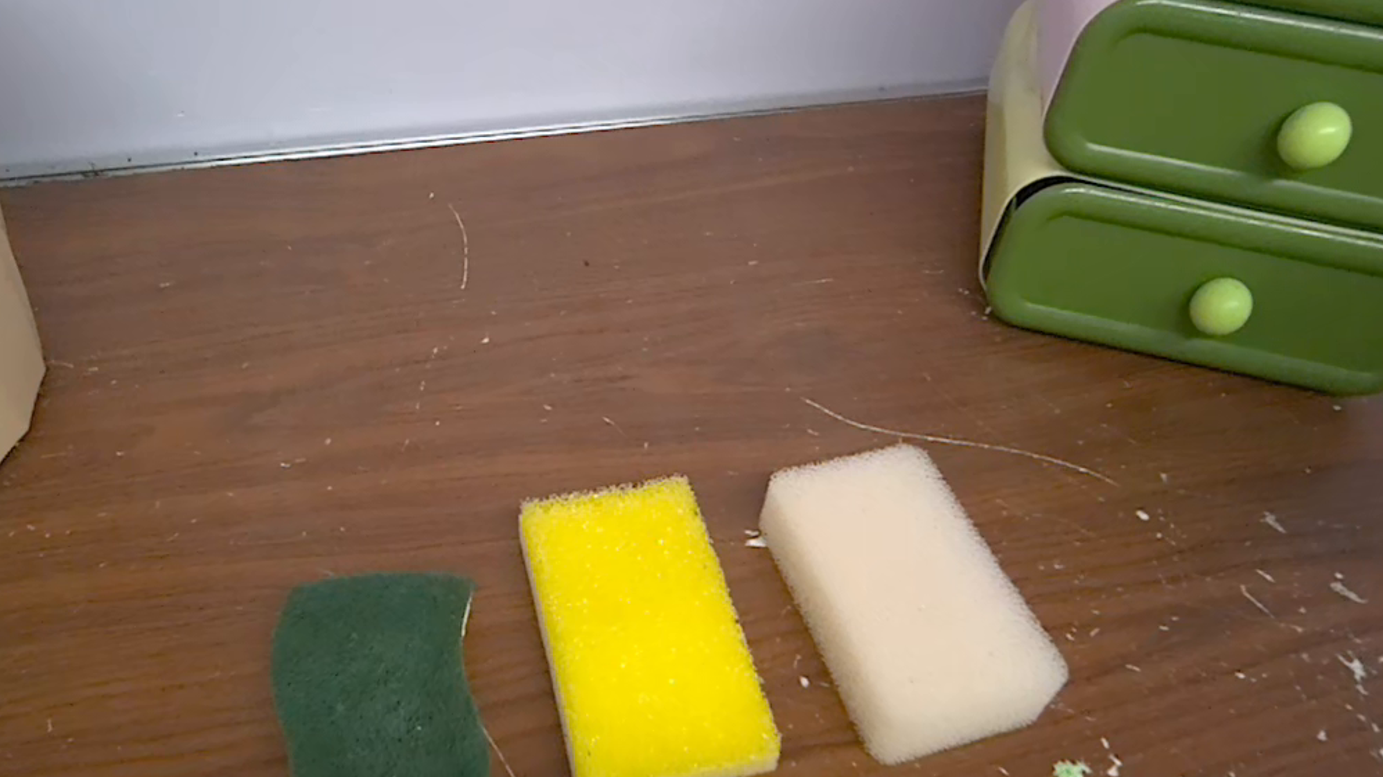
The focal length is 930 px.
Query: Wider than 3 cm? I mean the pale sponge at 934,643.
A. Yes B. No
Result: A
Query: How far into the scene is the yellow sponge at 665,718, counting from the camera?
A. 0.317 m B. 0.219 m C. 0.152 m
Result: A
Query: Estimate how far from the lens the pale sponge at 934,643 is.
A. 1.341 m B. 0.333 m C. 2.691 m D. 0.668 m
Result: B
